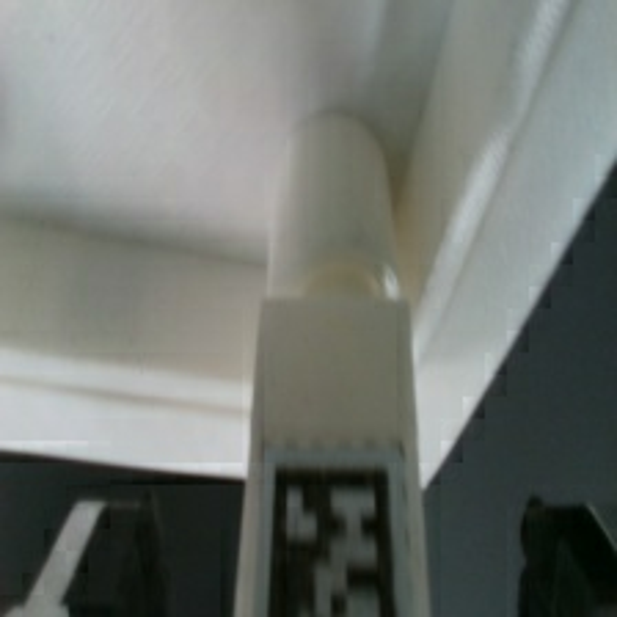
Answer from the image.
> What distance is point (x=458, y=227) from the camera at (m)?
approximately 0.092 m
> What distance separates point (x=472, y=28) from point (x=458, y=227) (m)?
approximately 0.023 m
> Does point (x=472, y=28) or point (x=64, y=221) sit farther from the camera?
point (x=64, y=221)
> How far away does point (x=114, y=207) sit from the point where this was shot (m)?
approximately 0.120 m
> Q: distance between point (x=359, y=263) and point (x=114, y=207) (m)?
approximately 0.070 m
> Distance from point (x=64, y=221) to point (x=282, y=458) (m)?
approximately 0.083 m
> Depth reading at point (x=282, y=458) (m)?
approximately 0.077 m
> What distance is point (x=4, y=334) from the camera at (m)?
approximately 0.109 m
